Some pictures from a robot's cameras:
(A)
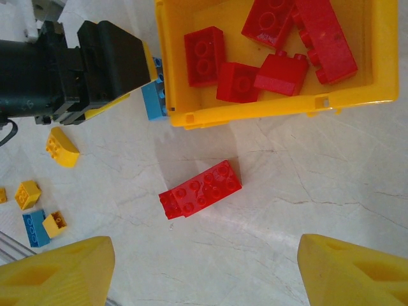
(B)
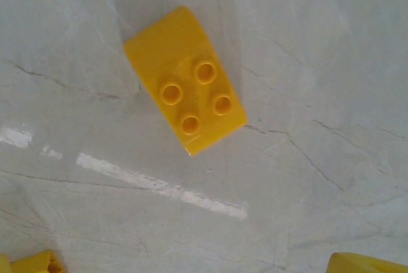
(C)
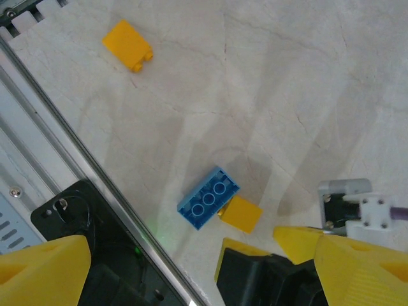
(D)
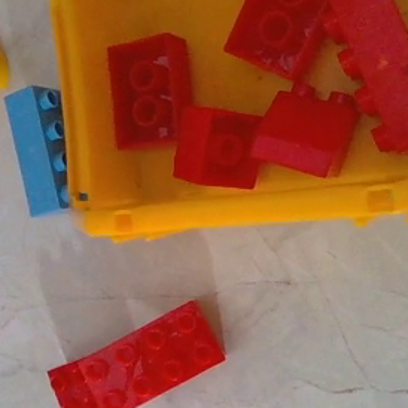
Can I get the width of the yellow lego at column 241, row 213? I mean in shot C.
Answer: Close to 4.1 centimetres.
